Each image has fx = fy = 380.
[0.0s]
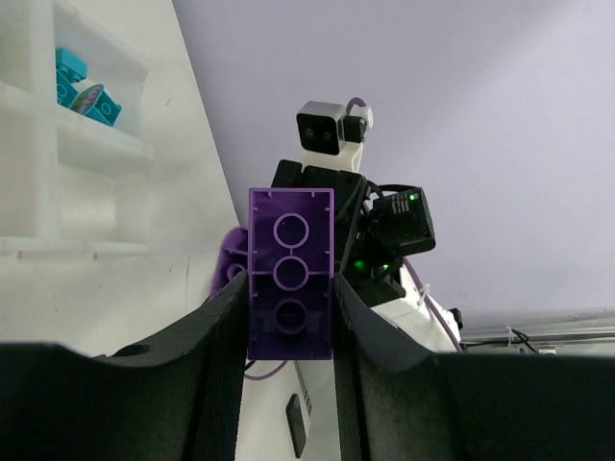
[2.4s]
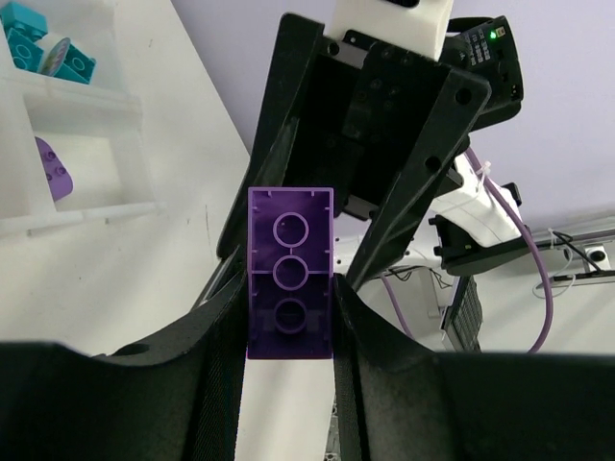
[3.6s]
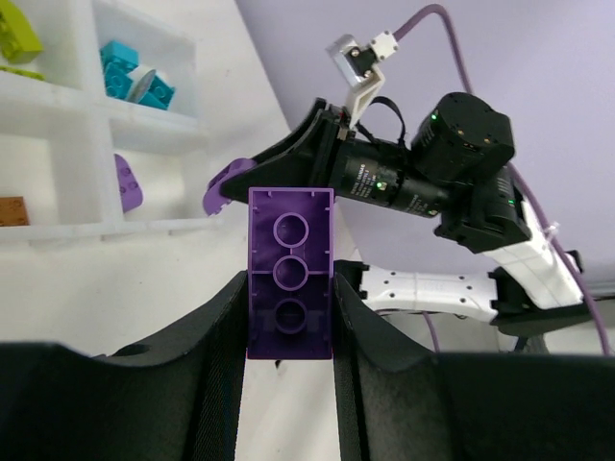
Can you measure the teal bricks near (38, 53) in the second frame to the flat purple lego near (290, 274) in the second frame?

Approx. 0.413 m.

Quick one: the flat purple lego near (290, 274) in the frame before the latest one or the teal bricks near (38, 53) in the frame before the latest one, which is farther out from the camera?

The teal bricks.

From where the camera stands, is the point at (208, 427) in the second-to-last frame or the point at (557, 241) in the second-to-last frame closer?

The point at (208, 427) in the second-to-last frame.

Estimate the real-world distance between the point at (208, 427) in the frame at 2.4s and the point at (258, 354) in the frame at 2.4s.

Approx. 0.050 m.

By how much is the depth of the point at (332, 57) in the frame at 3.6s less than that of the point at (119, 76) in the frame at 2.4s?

0.154 m.

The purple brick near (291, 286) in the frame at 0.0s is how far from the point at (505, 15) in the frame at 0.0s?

Approx. 0.691 m.

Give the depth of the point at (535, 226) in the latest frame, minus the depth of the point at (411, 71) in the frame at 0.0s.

-0.294 m.

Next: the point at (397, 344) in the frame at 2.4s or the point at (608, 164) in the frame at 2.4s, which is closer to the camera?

The point at (397, 344) in the frame at 2.4s.

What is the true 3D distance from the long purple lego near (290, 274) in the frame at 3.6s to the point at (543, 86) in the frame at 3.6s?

Approx. 0.659 m.

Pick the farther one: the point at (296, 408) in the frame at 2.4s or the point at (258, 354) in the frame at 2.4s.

The point at (296, 408) in the frame at 2.4s.

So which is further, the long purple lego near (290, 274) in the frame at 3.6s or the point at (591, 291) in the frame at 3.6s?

The point at (591, 291) in the frame at 3.6s.

